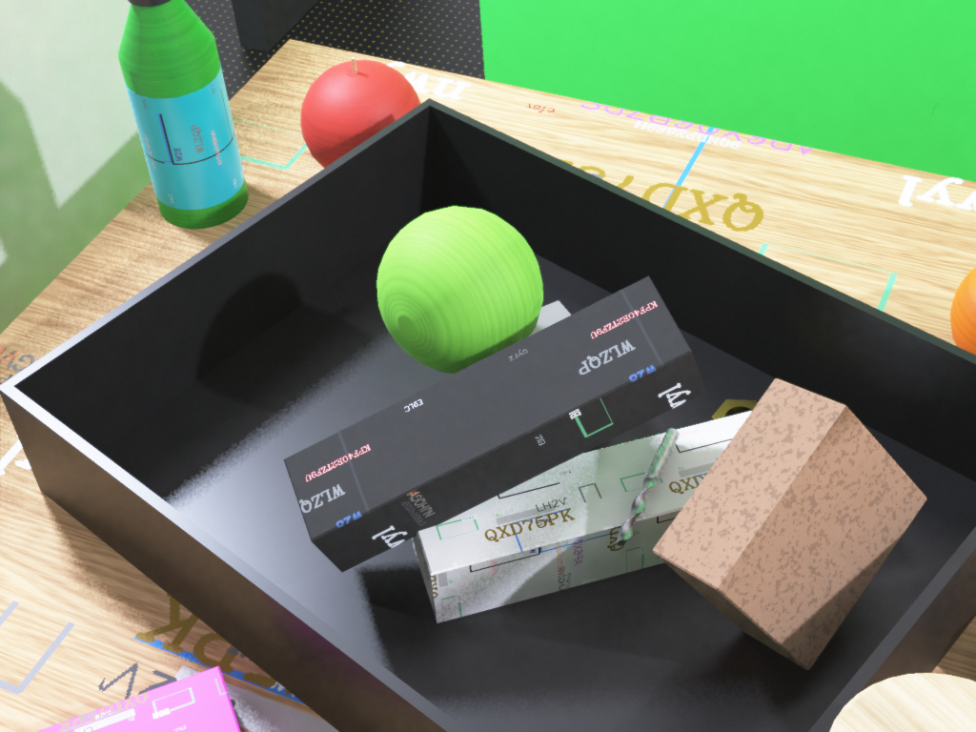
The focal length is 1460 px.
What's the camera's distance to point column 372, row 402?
About 77.4 centimetres

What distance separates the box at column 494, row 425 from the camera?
About 63.7 centimetres

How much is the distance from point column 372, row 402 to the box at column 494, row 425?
About 15.1 centimetres

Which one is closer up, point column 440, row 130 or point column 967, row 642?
Point column 967, row 642

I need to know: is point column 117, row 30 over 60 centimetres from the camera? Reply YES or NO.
YES

